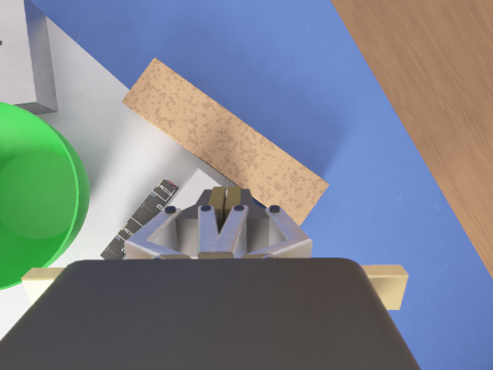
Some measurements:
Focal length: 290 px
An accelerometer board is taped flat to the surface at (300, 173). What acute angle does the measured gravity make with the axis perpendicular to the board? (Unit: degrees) Around 0 degrees
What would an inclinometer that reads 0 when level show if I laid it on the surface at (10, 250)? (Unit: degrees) Around 58 degrees
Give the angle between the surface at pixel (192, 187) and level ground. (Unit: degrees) Around 23 degrees
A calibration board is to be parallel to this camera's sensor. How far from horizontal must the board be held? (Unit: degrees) Around 2 degrees
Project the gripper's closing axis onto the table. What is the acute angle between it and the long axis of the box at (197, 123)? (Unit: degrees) Around 36 degrees
